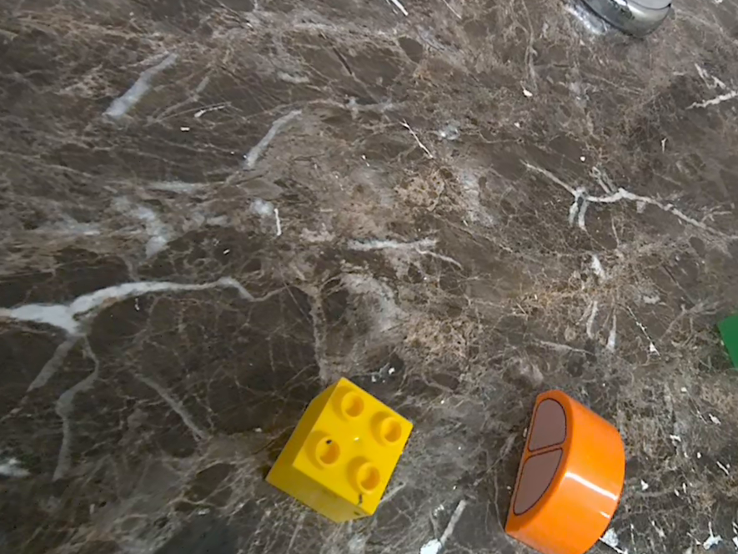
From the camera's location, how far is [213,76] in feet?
0.91

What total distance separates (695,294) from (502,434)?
193mm

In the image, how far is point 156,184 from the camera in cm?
25.1

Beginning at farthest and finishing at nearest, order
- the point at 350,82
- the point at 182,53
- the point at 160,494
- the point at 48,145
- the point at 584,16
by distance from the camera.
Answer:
the point at 584,16 → the point at 350,82 → the point at 182,53 → the point at 48,145 → the point at 160,494

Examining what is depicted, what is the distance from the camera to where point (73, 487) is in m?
0.21

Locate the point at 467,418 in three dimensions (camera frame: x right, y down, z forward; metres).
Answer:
(0.047, 0.061, 0.261)

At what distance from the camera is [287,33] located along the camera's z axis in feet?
0.99

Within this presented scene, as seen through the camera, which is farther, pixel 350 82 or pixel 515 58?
pixel 515 58

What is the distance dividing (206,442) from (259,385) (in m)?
0.03

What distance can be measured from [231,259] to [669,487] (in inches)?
9.88

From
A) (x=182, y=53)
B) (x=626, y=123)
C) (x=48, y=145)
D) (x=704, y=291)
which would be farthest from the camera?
(x=626, y=123)

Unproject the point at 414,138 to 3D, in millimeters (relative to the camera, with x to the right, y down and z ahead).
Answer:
(26, -72, 309)

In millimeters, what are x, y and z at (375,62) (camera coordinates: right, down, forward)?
(5, -113, 317)

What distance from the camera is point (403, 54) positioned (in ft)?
1.07

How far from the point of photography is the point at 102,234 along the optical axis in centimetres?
23.8

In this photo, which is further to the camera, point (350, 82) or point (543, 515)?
point (350, 82)

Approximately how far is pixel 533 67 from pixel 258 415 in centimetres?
27.8

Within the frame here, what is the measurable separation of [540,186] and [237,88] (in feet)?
0.58

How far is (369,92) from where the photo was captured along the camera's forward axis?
30.8 centimetres

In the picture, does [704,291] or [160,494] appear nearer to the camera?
[160,494]

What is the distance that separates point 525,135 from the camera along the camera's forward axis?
13.55 inches

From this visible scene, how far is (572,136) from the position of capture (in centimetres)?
36.0

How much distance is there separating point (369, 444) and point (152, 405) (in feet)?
0.26
